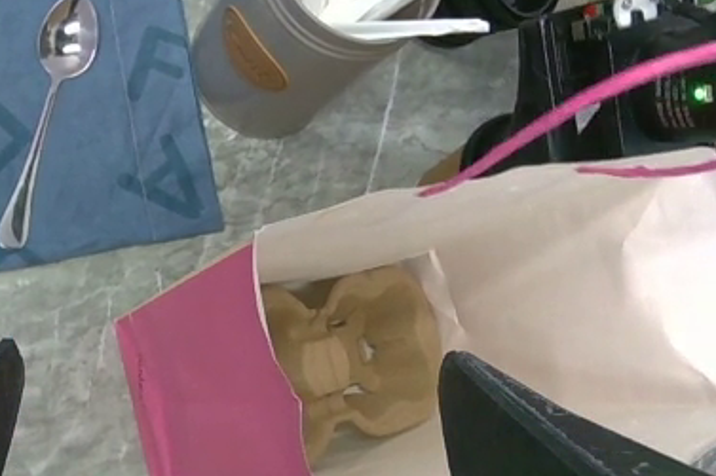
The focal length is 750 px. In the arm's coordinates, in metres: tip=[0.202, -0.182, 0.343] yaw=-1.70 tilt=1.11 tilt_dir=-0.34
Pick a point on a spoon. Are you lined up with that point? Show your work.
Spoon: at (67, 42)
Going straight down, the gripper lands at: (37, 397)
Gap right in the picture: about 0.001 m
Gap up in the picture: about 0.221 m
Picture right, in the arm's axes = (cos(yaw), sin(yaw)) = (cos(-1.70), sin(-1.70)) = (-0.129, -0.992)
Picture up, in the arm's axes = (-sin(yaw), cos(yaw)) = (0.992, -0.129)
Move = gap right * picture right + gap up * picture up = 0.001 * (-0.129, -0.992) + 0.221 * (0.992, -0.129) = (0.219, -0.030) m
New position = tip + move = (0.202, -0.182) + (0.219, -0.030) = (0.421, -0.212) m
Length of the move = sqrt(0.219^2 + (-0.030)^2) = 0.221 m
Lined up (within 0.02 m)? 0.221 >= 0.02, so no
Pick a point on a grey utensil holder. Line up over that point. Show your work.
Grey utensil holder: at (270, 63)
Going straight down, the gripper lands at: (37, 397)
Gap right in the picture: about 0.106 m
Gap up in the picture: about 0.191 m
Picture right, in the arm's axes = (cos(yaw), sin(yaw)) = (cos(-1.70), sin(-1.70)) = (-0.129, -0.992)
Picture up, in the arm's axes = (-sin(yaw), cos(yaw)) = (0.992, -0.129)
Move = gap right * picture right + gap up * picture up = 0.106 * (-0.129, -0.992) + 0.191 * (0.992, -0.129) = (0.176, -0.130) m
New position = tip + move = (0.202, -0.182) + (0.176, -0.130) = (0.378, -0.312) m
Length of the move = sqrt(0.176^2 + (-0.130)^2) = 0.219 m
Lined up to begin with (within 0.02 m)? 0.219 >= 0.02, so no
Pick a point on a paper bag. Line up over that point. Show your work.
Paper bag: at (616, 294)
Going straight down, the gripper lands at: (37, 397)
Gap right in the picture: about 0.245 m
Gap up in the picture: about 0.050 m
Picture right, in the arm's axes = (cos(yaw), sin(yaw)) = (cos(-1.70), sin(-1.70)) = (-0.129, -0.992)
Picture up, in the arm's axes = (-sin(yaw), cos(yaw)) = (0.992, -0.129)
Move = gap right * picture right + gap up * picture up = 0.245 * (-0.129, -0.992) + 0.050 * (0.992, -0.129) = (0.018, -0.249) m
New position = tip + move = (0.202, -0.182) + (0.018, -0.249) = (0.220, -0.431) m
Length of the move = sqrt(0.018^2 + (-0.249)^2) = 0.250 m
Lined up to begin with (within 0.02 m)? 0.250 >= 0.02, so no
